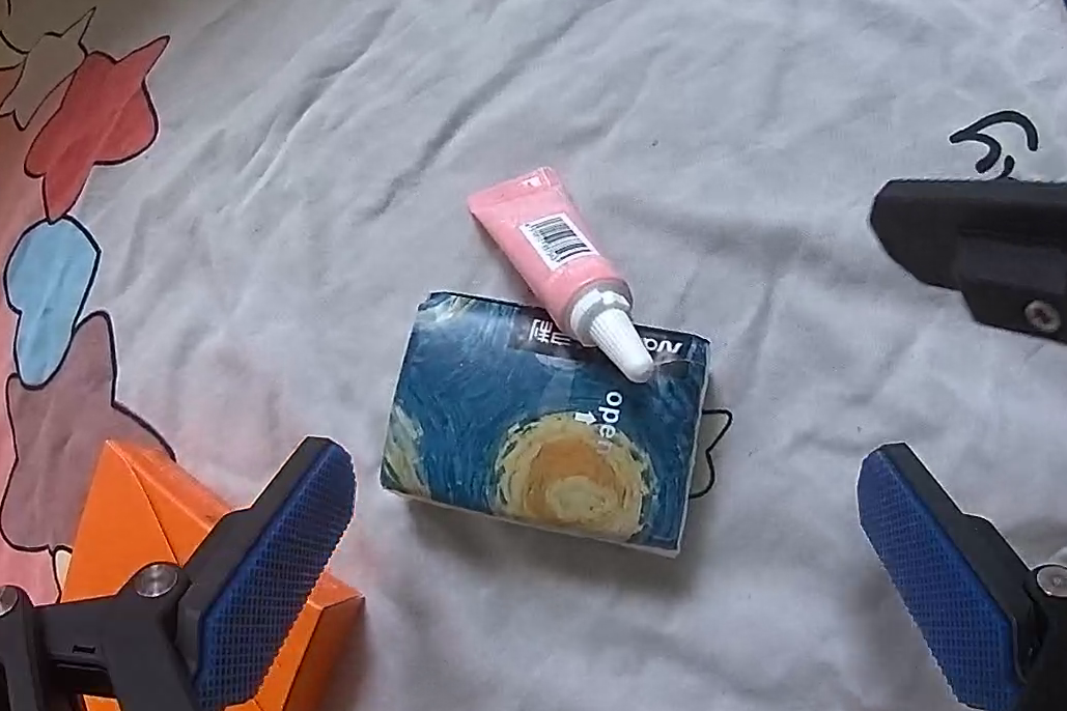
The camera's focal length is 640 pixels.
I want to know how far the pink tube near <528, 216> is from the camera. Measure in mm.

148

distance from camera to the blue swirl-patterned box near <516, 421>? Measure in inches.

4.9

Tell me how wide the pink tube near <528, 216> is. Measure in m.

0.016

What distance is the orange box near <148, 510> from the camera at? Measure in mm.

118

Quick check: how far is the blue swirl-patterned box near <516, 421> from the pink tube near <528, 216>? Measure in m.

0.049

